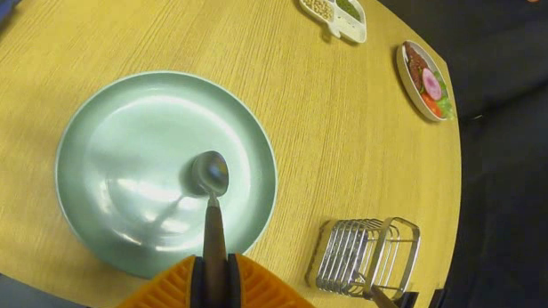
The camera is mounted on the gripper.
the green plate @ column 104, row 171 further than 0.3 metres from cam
no
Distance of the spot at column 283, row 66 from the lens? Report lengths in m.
0.376 metres
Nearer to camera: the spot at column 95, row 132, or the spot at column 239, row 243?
the spot at column 95, row 132
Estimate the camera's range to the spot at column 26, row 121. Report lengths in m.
0.185 metres
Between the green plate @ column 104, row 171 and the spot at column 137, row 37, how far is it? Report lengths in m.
0.176 metres
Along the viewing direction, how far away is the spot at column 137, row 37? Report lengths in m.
0.267 metres
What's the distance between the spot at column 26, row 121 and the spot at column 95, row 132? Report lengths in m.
0.074 metres
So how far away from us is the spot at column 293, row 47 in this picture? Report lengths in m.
0.397 metres
